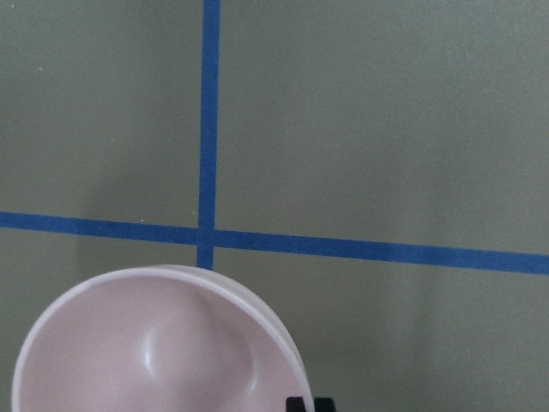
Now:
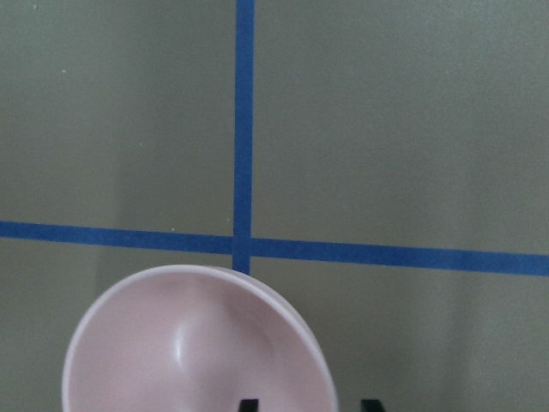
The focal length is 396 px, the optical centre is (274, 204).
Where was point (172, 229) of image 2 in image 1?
[141, 220]
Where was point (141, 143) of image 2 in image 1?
[112, 139]
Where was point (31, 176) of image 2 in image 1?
[8, 168]
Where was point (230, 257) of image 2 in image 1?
[195, 247]
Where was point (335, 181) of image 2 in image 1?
[293, 178]
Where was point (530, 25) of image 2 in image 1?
[471, 38]
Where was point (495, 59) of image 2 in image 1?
[439, 69]
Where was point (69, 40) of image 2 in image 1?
[45, 39]
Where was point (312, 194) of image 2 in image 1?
[271, 190]
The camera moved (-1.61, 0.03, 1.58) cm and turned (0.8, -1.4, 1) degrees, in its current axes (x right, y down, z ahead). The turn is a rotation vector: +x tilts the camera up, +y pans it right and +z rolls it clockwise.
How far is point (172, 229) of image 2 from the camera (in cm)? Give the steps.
Match in image 1: (141, 220)
Lens distortion: small
Corrected for the turn = (141, 220) rotated by (-0.8, 1.4, -1) degrees = (152, 228)
Parallax in x = 152 - 172 = -20 px
Pixels from centre = 152 - 274 = -122 px
Depth = (focal length * move right - pixels from centre * move ahead) / parallax = (396 * (-1.61) - (-122) * 1.58) / (-20) = (-637.56 - (-192.76)) / (-20) = -444.8 / (-20) = 22.2 cm
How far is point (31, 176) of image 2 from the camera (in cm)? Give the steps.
Match in image 1: (8, 168)
Lens distortion: small
Corrected for the turn = (8, 168) rotated by (-0.8, 1.4, -1) degrees = (22, 179)
Parallax in x = 22 - 31 = -9 px, too small to triangulate
Depth by eye ≈ 23.7 cm
